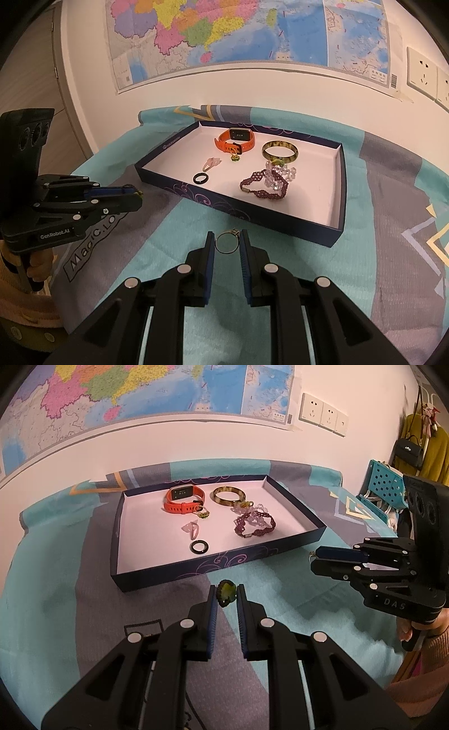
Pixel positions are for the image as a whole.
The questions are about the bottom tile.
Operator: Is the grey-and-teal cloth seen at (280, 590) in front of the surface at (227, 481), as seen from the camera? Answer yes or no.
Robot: yes
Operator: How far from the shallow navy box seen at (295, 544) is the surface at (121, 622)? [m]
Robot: Roughly 0.238 metres in a straight line.
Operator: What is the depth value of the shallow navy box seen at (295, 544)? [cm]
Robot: Around 23.2 centimetres.
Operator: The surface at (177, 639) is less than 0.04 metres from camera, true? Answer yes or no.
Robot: no
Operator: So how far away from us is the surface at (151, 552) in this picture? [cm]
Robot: 20.4 centimetres.
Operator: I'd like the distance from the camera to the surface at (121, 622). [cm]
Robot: Somewhere near 13.9 centimetres.
